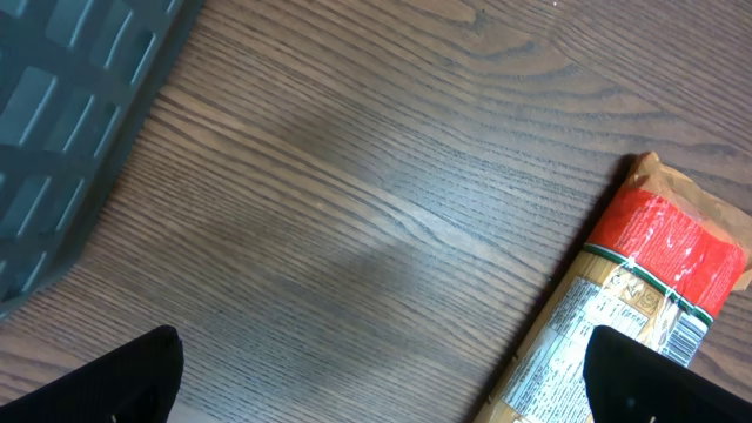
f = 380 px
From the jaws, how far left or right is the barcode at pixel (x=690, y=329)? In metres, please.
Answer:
0.173 m right.
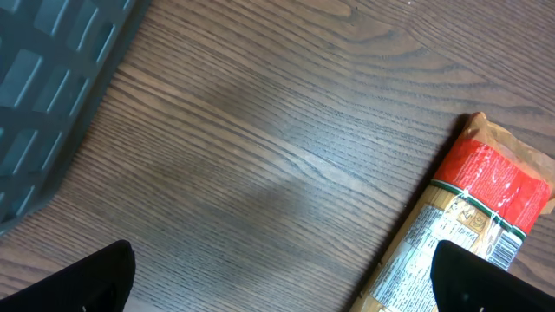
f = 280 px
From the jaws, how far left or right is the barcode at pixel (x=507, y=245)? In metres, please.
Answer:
0.171 m right.
